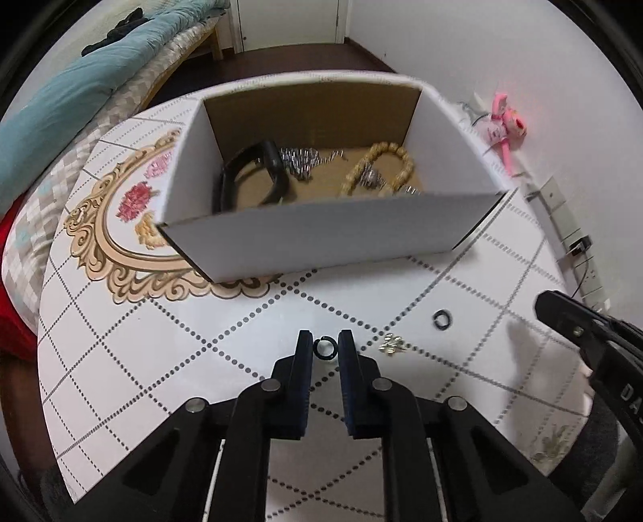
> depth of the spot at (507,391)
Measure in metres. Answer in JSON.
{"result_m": 0.129}
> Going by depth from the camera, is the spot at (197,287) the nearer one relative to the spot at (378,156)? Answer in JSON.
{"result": true}
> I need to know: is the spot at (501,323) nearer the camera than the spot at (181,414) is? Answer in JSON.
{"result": false}
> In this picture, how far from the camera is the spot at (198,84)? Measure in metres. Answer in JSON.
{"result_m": 1.086}
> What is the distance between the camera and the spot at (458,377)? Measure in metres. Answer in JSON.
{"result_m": 0.135}
